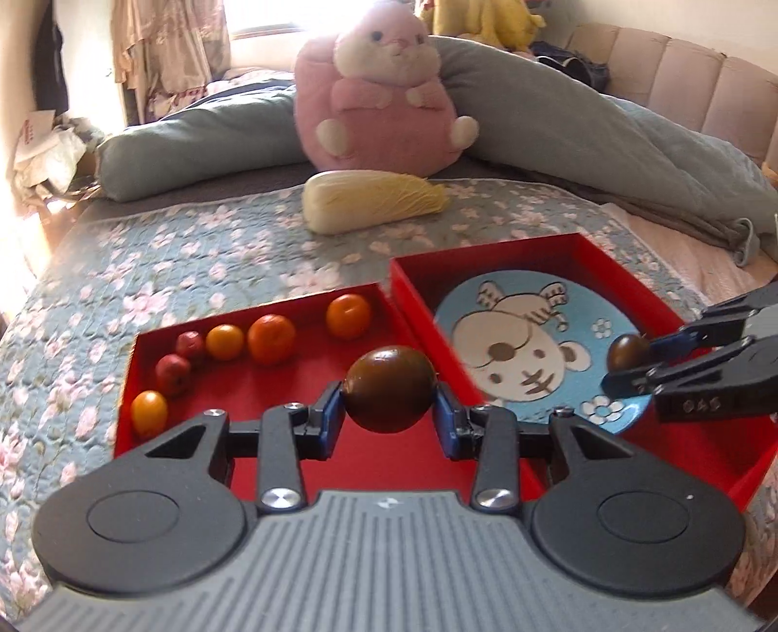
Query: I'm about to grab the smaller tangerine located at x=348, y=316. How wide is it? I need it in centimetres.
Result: Roughly 4.1 centimetres.
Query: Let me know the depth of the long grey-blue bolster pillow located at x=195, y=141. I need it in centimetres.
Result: Roughly 56.8 centimetres.
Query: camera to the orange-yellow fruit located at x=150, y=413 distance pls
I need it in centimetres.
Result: Roughly 22.1 centimetres.
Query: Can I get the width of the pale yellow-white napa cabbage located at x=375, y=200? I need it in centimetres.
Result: Roughly 7.5 centimetres.
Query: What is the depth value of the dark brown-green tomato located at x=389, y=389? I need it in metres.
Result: Roughly 0.135 metres.
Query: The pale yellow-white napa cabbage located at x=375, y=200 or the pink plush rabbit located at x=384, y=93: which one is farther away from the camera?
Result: The pink plush rabbit.
